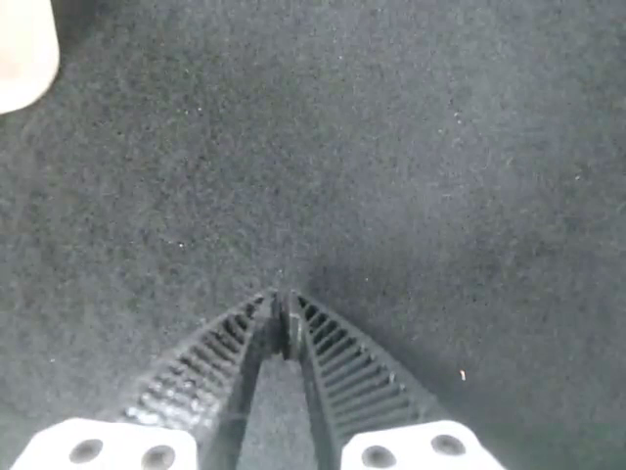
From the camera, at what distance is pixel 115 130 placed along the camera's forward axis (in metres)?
0.160

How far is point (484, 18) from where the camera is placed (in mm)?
148

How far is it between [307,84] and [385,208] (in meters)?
0.050

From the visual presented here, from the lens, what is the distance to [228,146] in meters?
0.155

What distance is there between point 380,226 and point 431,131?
0.036 metres

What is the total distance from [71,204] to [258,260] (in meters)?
0.075

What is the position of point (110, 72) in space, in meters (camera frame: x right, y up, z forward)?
(-0.072, 0.057, 0.161)

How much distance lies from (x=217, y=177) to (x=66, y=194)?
0.190 feet

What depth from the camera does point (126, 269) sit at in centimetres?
14.4

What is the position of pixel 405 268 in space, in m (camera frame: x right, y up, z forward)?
(0.033, -0.013, 0.148)

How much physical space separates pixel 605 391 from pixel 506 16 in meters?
0.125

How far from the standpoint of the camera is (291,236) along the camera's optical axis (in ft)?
0.498

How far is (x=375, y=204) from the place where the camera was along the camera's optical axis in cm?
15.0

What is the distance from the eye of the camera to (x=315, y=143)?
153mm

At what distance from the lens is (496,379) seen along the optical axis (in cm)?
13.9

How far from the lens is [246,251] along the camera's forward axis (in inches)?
5.88

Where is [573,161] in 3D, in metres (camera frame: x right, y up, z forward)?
(0.086, 0.022, 0.144)

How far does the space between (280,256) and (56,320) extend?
75 millimetres
